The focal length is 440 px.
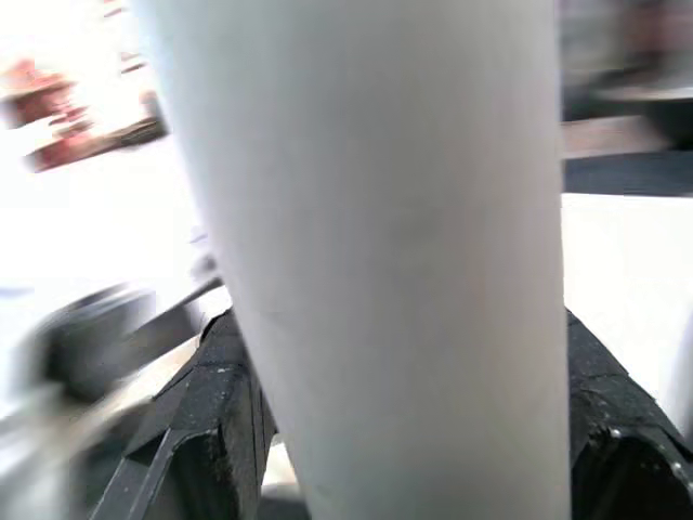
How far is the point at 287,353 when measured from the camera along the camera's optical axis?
0.177 feet

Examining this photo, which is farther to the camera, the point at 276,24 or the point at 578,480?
the point at 578,480

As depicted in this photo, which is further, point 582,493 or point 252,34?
point 582,493

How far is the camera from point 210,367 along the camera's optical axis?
6.8 cm

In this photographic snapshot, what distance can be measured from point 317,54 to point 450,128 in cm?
1.5

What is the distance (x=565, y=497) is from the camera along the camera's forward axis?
0.06m

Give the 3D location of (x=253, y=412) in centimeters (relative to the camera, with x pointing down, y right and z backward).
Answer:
(2.5, -1.5, -6.9)

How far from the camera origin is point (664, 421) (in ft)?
0.20

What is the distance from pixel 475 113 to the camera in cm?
4.6

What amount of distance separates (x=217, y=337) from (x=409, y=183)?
0.05 m

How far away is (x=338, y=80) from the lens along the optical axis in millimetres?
43

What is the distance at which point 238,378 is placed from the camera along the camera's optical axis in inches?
2.61

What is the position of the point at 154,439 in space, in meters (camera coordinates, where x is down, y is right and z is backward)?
(0.026, -0.027, -0.061)

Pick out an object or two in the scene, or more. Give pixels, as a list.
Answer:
- leg [380,238]

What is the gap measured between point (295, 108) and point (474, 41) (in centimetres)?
1.9

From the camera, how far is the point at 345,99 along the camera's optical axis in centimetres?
4.3

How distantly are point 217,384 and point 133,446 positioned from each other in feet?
0.04
